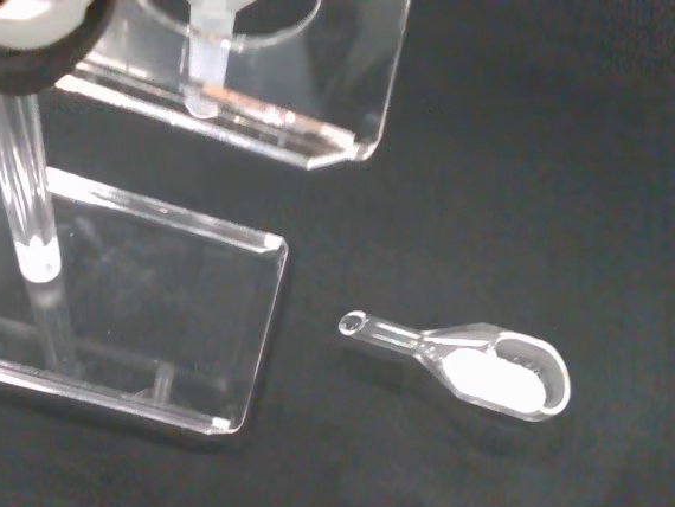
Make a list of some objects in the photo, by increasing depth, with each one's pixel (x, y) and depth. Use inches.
clear acrylic stand: [302, 83], 5.9 in
glass weighing funnel: [522, 377], 12.9 in

